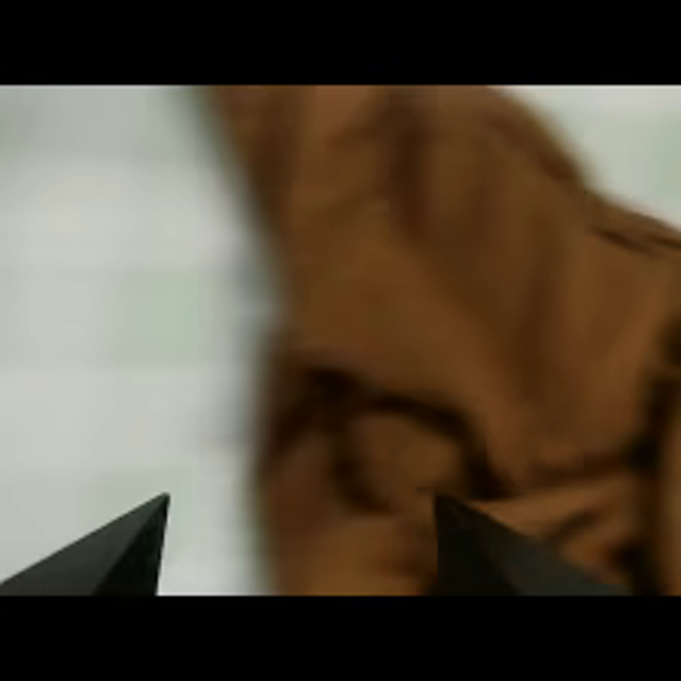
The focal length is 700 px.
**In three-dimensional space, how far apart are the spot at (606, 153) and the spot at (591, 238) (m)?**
Roughly 0.045m in a straight line.

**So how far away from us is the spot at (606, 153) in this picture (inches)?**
The camera is 13.3in from the spot at (606, 153).

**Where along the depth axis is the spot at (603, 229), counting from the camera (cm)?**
I'd say 33.4cm.

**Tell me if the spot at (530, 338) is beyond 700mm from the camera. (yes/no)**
No.

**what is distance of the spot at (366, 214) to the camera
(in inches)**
Roughly 12.2in.

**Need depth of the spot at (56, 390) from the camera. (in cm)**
About 28.8cm.

